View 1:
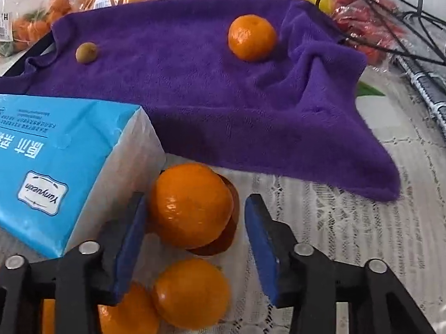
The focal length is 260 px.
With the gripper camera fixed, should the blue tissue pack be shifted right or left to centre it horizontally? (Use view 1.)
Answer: right
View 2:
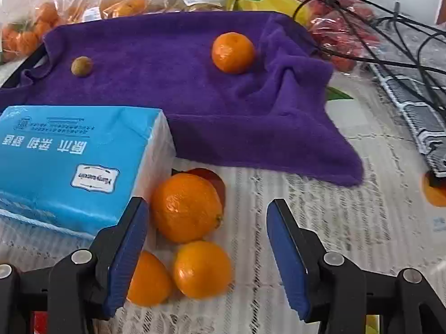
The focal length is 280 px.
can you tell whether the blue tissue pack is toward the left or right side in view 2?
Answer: left
